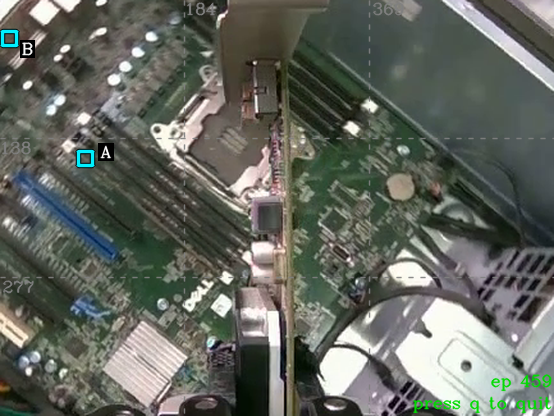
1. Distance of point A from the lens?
roughly 34.8 centimetres
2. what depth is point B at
roughly 33.1 centimetres
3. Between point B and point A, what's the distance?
roughly 9.6 centimetres
